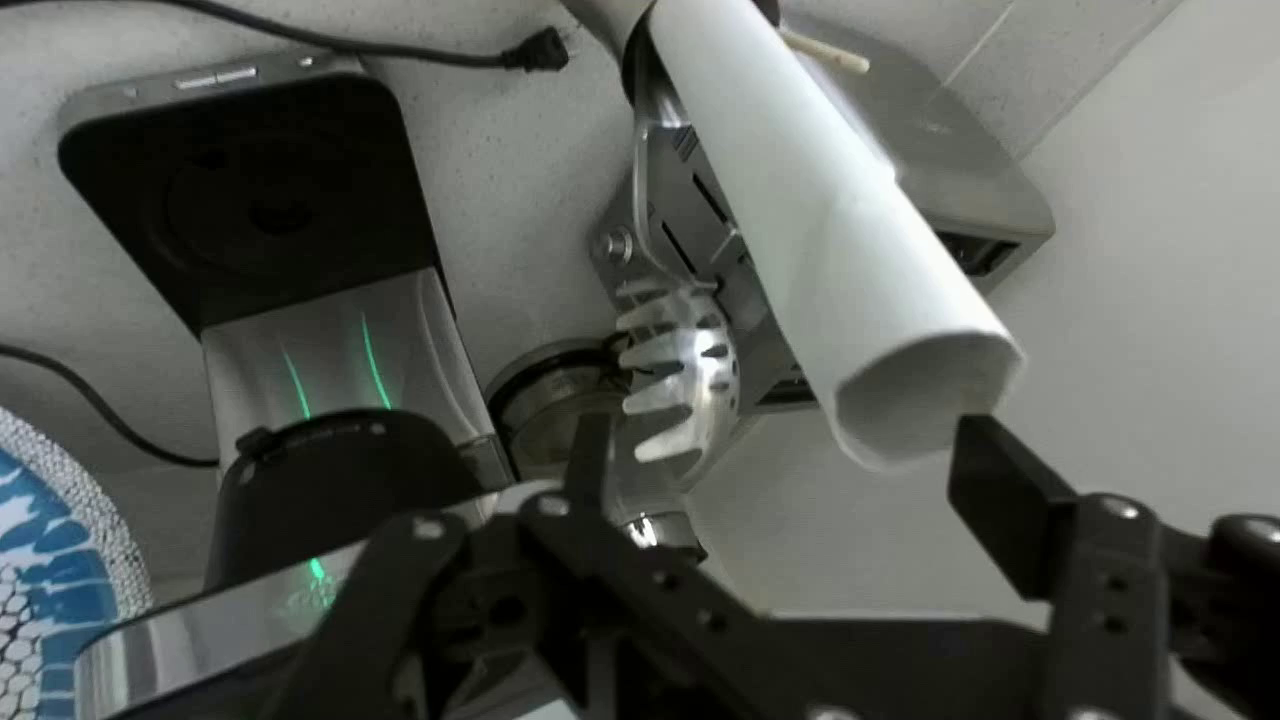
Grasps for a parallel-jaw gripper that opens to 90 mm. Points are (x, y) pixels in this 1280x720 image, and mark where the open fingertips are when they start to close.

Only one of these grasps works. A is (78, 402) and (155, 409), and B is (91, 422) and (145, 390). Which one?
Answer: B

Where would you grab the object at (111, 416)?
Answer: [[75, 416], [141, 390]]

